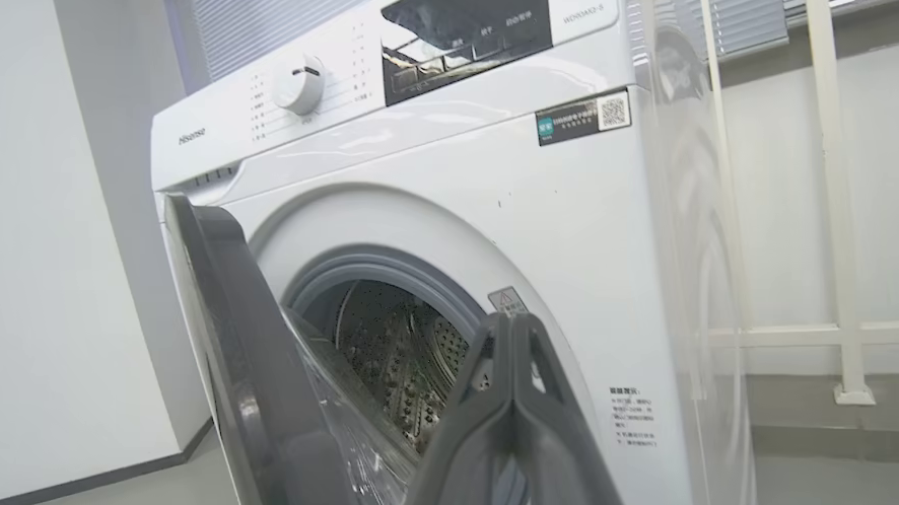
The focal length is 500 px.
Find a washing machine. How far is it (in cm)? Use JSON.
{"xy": [440, 170], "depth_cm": 38.1}
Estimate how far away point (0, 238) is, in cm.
134.5
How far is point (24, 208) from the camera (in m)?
1.368
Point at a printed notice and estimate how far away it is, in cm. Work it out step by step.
Position in the image: (630, 406)
Edge pixels: (631, 386), (635, 446)
Size in the image = sqrt((635 - 631)^2 + (446 - 386)^2) = 60 px
Real size: about 4.3 cm
Depth = focal length * real size / size in the image = 500 * 4.3 / 60 = 35.8 cm
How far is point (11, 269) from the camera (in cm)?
135.3
